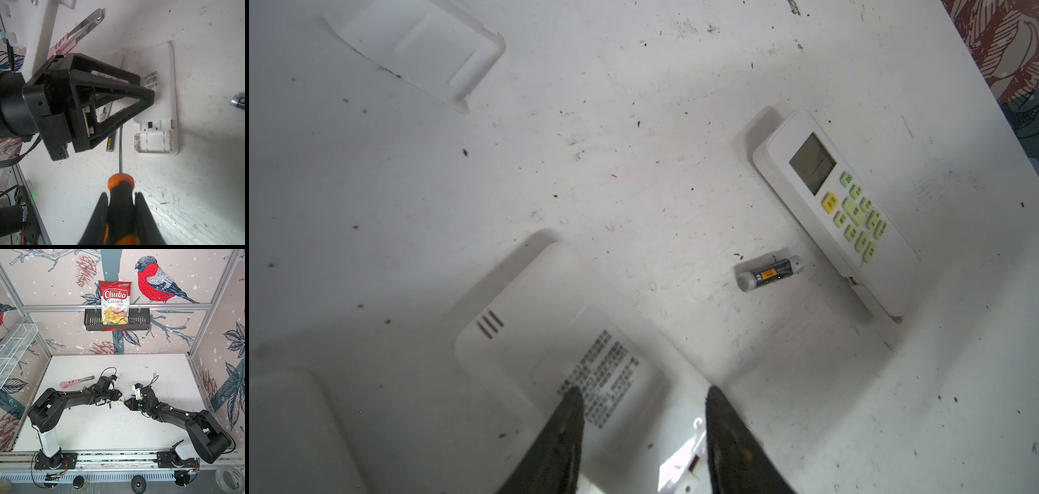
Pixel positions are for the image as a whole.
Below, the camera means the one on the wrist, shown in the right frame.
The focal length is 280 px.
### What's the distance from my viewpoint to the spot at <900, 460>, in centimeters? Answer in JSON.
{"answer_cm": 17}

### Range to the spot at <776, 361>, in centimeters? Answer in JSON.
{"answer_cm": 15}

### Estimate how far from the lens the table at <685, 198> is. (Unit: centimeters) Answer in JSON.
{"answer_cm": 15}

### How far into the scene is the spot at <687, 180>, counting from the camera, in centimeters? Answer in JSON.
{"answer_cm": 15}

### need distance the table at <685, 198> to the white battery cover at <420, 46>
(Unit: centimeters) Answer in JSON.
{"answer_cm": 13}

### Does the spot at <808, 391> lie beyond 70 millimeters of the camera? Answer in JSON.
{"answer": true}

